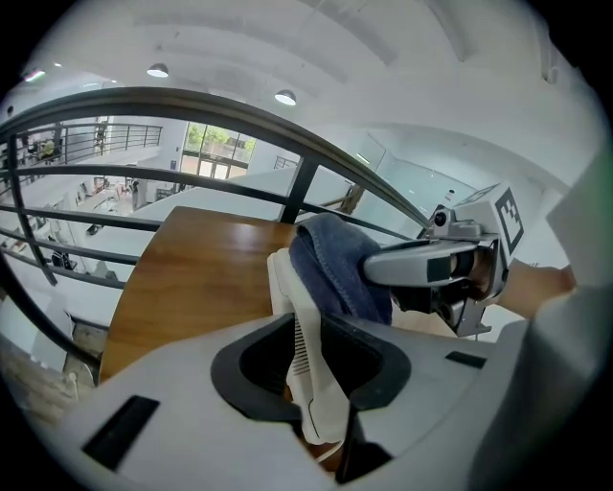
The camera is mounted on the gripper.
greater camera distance (the dark railing @ column 287, row 207, point column 334, row 189):
point column 334, row 189
Euclidean the dark railing @ column 287, row 207–point column 409, row 146:
5.1 m
point column 334, row 189–point column 386, row 175 distance:
3.5 m
direct distance point column 420, row 222–point column 251, row 129:
1.4 m
proximity winner point column 251, row 129 vs point column 420, row 222:
point column 251, row 129
greater camera distance (point column 341, row 204, point column 386, row 175):
point column 386, row 175
distance from camera to point column 409, row 146:
3.3 m
